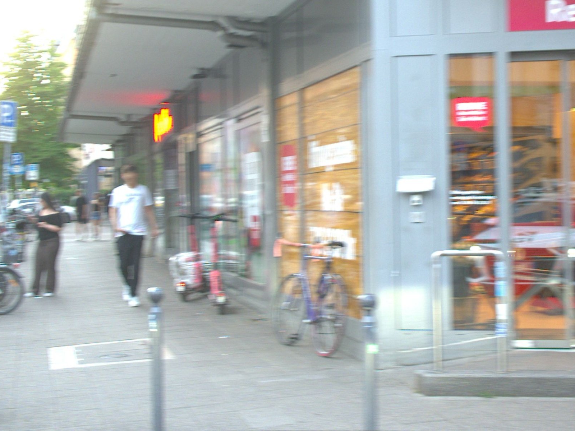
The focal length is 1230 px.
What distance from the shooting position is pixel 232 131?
17632 millimetres

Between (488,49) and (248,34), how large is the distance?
15.8 feet

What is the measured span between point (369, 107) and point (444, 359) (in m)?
2.13

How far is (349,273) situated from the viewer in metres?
11.0

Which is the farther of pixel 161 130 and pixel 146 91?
pixel 161 130

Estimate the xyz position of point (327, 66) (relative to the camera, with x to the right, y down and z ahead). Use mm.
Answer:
(375, -1389, 11584)

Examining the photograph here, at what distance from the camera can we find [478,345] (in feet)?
31.3

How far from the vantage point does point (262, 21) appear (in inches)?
551

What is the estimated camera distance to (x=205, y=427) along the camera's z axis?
25.8 feet

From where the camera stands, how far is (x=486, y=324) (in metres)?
9.61

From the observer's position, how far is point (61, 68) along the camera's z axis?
79044mm

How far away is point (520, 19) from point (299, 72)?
382 cm

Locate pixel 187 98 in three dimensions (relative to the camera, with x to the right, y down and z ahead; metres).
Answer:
(-1.87, -2.16, 22.87)

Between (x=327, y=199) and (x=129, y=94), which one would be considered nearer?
(x=327, y=199)

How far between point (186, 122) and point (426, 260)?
14706 mm

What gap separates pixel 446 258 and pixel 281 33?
5.68 meters

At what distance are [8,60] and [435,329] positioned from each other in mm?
72783

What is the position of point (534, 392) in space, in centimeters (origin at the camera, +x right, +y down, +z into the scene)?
(167, 119, 832)

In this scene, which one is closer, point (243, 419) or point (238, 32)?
point (243, 419)

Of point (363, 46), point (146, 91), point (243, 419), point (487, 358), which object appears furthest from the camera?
point (146, 91)

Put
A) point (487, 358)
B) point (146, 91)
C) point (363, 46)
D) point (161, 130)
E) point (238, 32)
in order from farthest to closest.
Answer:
point (161, 130), point (146, 91), point (238, 32), point (363, 46), point (487, 358)

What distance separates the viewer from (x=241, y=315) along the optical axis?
1444cm

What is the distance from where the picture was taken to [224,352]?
11.2 metres
